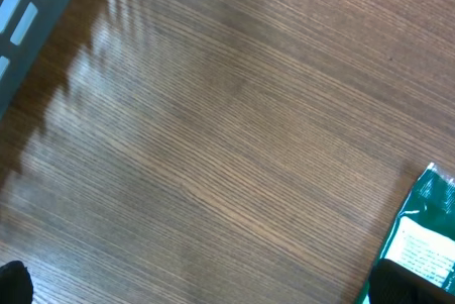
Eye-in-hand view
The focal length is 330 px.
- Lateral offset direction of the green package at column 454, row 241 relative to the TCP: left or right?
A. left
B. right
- B
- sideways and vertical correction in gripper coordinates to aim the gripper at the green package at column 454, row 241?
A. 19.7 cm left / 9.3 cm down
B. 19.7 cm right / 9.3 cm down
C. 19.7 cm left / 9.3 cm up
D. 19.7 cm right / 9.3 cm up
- B
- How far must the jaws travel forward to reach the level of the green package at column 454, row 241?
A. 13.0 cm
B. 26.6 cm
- A
